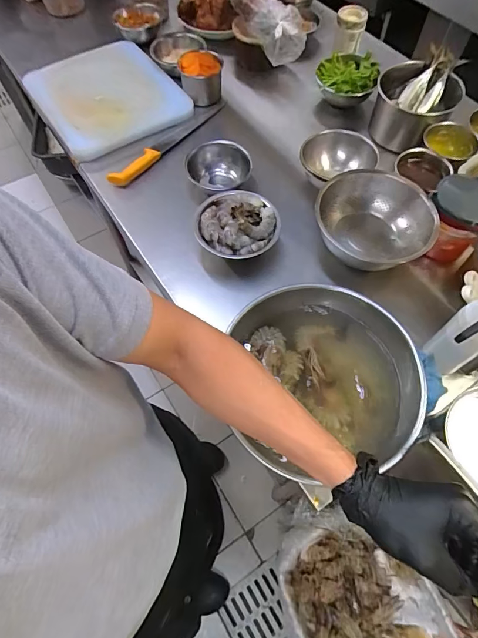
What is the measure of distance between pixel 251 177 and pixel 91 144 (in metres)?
0.422

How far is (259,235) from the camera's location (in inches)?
29.61

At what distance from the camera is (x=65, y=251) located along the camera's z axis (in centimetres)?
29.9

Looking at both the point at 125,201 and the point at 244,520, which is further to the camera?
the point at 244,520

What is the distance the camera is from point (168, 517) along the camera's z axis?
0.417 metres

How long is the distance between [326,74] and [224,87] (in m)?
0.293

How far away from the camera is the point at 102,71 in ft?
3.676

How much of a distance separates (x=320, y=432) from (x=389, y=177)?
61.6 centimetres

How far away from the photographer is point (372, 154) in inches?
33.97

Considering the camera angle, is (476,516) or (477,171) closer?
(476,516)

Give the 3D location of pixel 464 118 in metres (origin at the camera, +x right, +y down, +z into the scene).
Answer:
(0.524, -0.467, 0.872)

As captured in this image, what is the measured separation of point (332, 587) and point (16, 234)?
3.103 feet

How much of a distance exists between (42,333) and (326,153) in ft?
2.648

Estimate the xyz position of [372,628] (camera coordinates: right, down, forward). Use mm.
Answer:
(287, 669, 810)

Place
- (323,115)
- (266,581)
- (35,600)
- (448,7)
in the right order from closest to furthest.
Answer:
(35,600) < (448,7) < (323,115) < (266,581)

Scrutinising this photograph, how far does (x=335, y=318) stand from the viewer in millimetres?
661

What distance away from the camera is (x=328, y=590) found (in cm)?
83.3

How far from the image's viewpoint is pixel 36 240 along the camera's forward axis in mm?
276

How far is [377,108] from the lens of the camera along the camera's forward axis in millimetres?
953

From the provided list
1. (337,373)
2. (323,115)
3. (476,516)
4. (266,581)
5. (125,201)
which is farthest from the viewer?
(266,581)

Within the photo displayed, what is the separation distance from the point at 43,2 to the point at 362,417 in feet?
5.554

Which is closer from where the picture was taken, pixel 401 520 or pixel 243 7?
pixel 401 520

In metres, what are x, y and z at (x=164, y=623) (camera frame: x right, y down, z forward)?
(-0.108, 0.441, 0.544)
